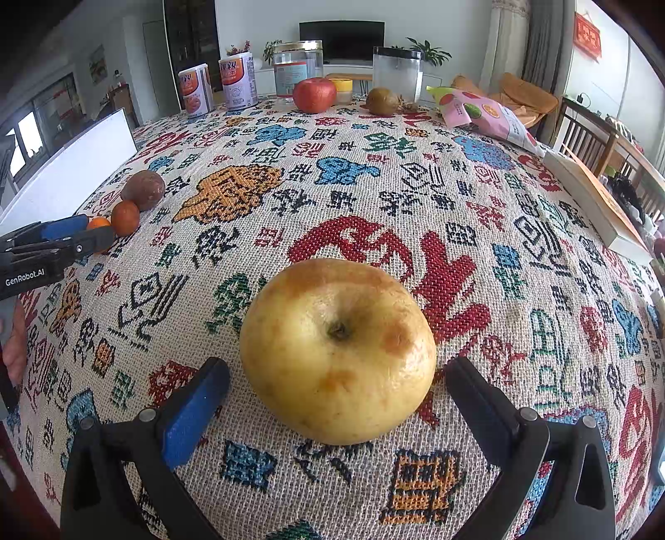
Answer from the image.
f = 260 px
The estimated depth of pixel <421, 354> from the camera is 7.6 cm.
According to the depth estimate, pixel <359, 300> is 8.2 cm from the camera.
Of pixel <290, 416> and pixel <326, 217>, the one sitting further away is pixel <326, 217>.
